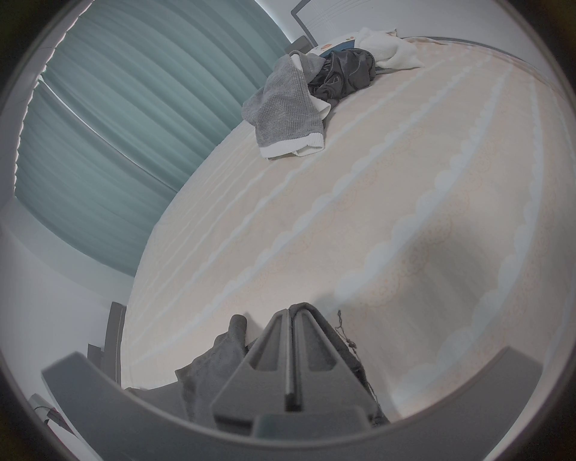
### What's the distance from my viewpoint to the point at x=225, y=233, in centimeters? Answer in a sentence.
From the lens, the point at x=225, y=233 is about 23.7 cm away.

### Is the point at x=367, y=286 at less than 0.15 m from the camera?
yes

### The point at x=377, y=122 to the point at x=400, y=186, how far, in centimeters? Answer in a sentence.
The direct distance between the point at x=377, y=122 and the point at x=400, y=186 works out to 11.9 cm.

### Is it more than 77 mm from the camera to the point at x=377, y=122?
yes

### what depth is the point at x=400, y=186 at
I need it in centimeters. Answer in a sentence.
Seen from the camera, the point at x=400, y=186 lies at a depth of 11.2 cm.

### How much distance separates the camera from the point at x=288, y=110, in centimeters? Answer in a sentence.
Looking through the camera, the point at x=288, y=110 is about 20.5 cm away.

